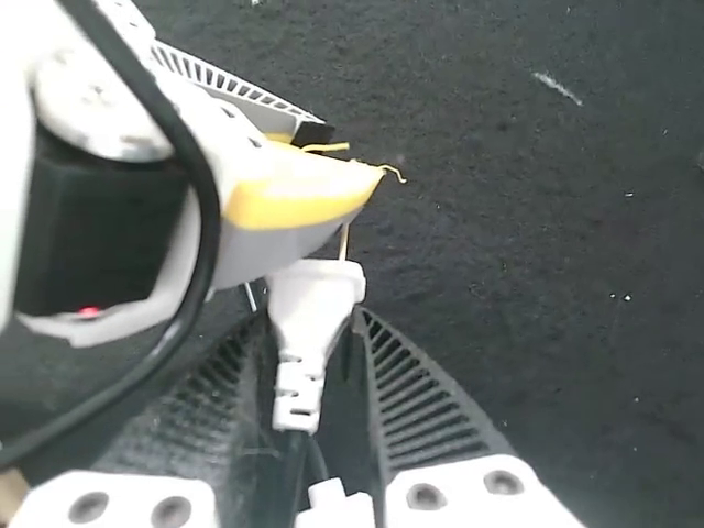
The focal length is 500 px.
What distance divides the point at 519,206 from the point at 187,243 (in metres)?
0.19

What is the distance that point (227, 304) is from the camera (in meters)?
0.21

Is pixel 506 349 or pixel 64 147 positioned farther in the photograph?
pixel 506 349

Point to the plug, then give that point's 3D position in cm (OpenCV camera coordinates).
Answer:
(317, 300), at (-0.7, 1.0, 11.7)

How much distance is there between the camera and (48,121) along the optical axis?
7.1 cm

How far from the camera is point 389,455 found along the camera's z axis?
0.08 meters

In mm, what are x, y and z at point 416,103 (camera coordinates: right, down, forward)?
(39, -85, 277)

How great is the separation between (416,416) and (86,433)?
0.15 m

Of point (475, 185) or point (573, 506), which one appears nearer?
point (573, 506)

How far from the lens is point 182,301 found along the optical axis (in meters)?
0.09

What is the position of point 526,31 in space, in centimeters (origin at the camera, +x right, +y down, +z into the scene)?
(11.3, -14.2, 31.5)

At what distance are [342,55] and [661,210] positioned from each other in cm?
19.0

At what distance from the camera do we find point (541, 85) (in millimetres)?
290

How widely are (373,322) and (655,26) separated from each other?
13.04 inches

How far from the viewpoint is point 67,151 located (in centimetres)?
7.2

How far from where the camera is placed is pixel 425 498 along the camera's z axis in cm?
7.5

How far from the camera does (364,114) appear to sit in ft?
0.89
